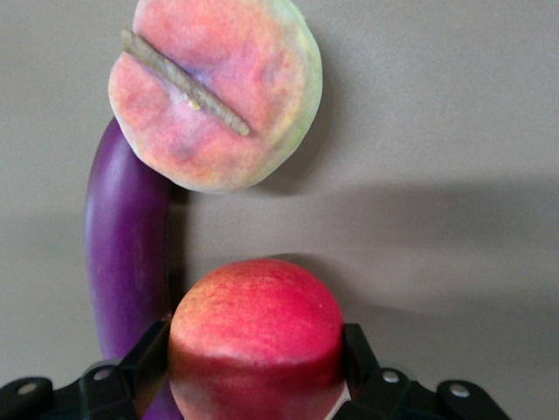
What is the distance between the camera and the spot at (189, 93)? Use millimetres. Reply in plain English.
108 mm from the camera.
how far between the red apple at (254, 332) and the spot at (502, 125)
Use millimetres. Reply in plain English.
That's roughly 135 mm.
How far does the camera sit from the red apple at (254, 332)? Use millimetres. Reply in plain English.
Its depth is about 124 mm.
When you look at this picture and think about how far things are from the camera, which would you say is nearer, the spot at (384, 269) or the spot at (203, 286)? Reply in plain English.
It looks like the spot at (203, 286) is nearer.
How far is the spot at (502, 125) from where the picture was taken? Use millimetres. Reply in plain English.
Its depth is about 145 mm.
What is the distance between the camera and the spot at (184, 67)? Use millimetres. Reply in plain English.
I'd say 109 mm.
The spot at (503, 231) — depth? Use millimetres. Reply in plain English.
Its depth is about 152 mm.
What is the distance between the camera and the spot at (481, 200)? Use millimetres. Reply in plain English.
Approximately 152 mm.
